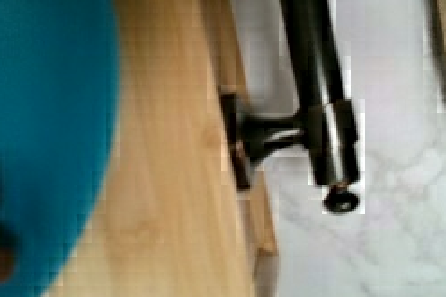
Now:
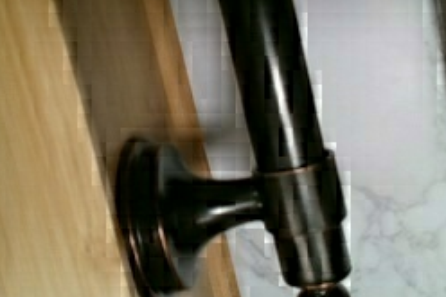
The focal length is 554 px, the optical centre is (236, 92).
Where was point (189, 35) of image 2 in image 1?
[245, 34]
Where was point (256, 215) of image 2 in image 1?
[298, 141]
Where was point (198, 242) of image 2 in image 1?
[259, 155]
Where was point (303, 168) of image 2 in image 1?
[330, 103]
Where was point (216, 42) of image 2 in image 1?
[262, 37]
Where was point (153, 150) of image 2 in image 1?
[232, 94]
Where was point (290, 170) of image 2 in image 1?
[323, 105]
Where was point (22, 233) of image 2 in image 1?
[163, 121]
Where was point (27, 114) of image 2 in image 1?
[171, 47]
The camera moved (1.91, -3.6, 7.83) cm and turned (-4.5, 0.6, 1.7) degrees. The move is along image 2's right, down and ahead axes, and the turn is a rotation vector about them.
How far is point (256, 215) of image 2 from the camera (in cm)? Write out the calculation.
Match in image 1: (298, 141)
Lens distortion: small
Corrected for the turn = (298, 141) rotated by (4.5, -0.6, -1.7) degrees = (293, 96)
Disparity in y = 96 - 215 = -119 px
Pixels from centre = 96 - 92 = 4 px
Depth = (focal length × move down - pixels from centre × move ahead) / disparity = (554 × (-3.6) - 4 × 7.83) / (-119) = (-1994.4 - 31.32) / (-119) = -2025.72 / (-119) = 17.0 cm
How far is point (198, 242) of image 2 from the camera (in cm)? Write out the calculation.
Match in image 1: (259, 155)
Lens distortion: small
Corrected for the turn = (259, 155) rotated by (4.5, -0.6, -1.7) degrees = (254, 111)
Disparity in y = 111 - 242 = -131 px
Pixels from centre = 111 - 92 = 19 px
Depth = (focal length × move down - pixels from centre × move ahead) / disparity = (554 × (-3.6) - 19 × 7.83) / (-131) = (-1994.4 - 148.77) / (-131) = -2143.17 / (-131) = 16.4 cm
